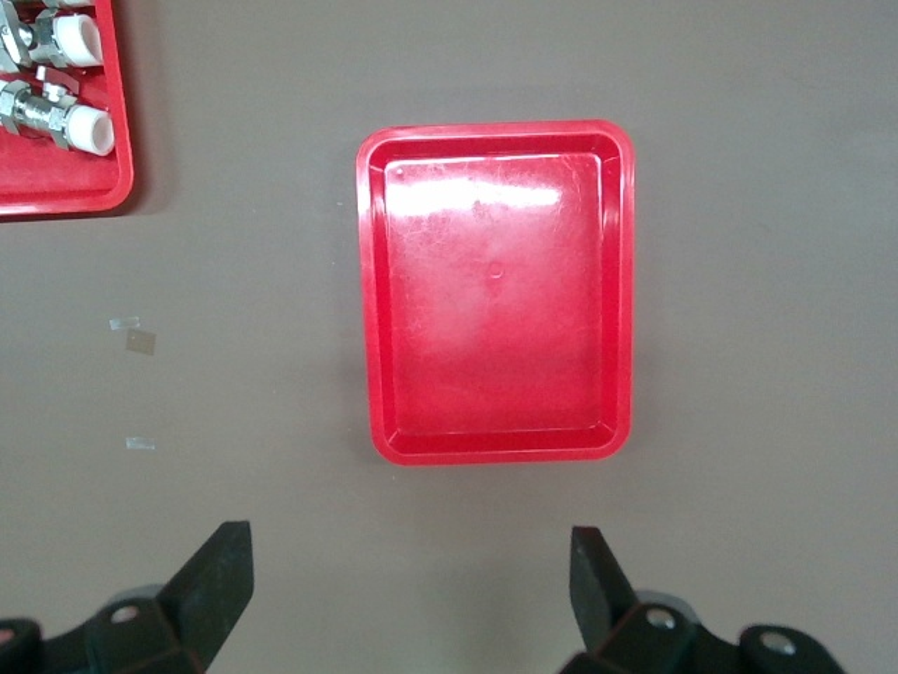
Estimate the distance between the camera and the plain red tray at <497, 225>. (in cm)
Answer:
approximately 54.9 cm
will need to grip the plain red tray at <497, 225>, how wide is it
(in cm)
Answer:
approximately 26.3 cm
